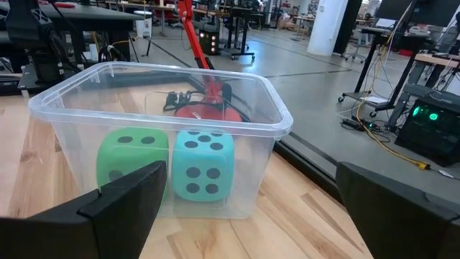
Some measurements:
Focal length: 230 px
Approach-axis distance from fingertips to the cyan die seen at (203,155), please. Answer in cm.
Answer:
12.1 cm
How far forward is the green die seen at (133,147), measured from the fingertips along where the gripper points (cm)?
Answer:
11.6 cm
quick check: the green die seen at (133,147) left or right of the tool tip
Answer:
left
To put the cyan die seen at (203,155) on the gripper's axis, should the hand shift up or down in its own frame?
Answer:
down
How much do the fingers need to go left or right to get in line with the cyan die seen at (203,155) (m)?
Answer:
0.038 m to the left
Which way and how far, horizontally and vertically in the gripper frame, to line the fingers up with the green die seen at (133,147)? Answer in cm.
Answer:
10.8 cm to the left, 4.2 cm down
